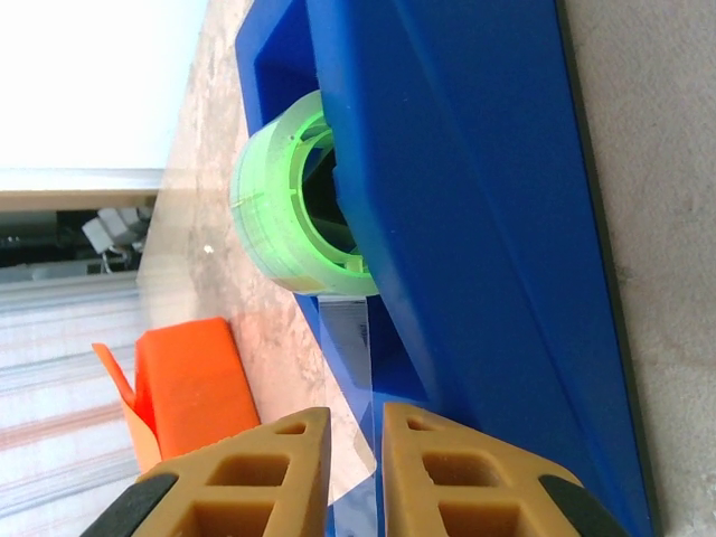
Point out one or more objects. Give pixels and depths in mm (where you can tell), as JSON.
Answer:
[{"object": "green roll", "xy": [285, 213], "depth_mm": 82}, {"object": "clear tape strip", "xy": [349, 336]}, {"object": "blue tape dispenser", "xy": [481, 224], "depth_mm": 83}]

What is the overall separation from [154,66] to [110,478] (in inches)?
27.64

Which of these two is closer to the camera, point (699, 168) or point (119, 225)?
point (699, 168)

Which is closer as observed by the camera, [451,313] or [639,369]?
[451,313]

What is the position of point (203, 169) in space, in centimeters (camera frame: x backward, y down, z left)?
(-40.2, -9.0, 14.5)

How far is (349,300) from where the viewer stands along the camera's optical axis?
0.332 ft

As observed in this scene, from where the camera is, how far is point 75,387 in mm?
788

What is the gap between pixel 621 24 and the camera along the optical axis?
0.099 metres

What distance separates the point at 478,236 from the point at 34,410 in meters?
0.924

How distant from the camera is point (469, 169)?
0.083 meters

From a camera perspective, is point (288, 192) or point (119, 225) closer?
point (288, 192)

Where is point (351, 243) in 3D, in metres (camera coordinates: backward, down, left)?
(-0.088, -0.005, 0.002)

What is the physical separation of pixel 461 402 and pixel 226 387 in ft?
0.963

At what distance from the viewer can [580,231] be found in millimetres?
99

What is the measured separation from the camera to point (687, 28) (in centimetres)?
9.0

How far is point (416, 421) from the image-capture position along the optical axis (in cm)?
8.3

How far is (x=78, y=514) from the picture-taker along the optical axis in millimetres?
737

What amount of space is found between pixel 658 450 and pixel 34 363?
0.939 metres
